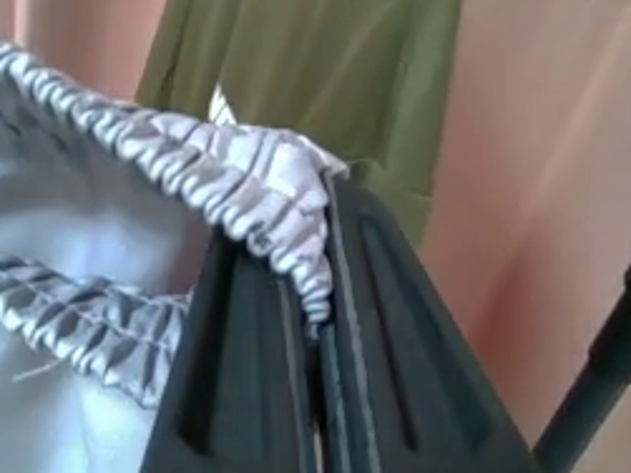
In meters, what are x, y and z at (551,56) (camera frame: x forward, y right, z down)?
(0.535, 0.149, -0.115)

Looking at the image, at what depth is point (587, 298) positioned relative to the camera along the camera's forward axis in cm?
61.1

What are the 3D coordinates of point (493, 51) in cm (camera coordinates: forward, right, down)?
(54.9, 11.6, -12.2)

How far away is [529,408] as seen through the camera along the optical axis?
66.8 cm

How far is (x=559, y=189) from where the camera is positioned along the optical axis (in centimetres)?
58.2

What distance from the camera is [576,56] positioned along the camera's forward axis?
52.9 cm

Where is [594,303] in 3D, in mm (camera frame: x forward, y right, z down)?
(608, 200, 48)

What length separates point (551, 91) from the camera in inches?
21.52

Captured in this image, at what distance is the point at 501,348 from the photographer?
2.184ft

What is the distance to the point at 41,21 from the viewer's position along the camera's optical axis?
733mm

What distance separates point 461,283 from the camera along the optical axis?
65.6 cm

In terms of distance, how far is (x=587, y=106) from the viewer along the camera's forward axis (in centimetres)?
54.4
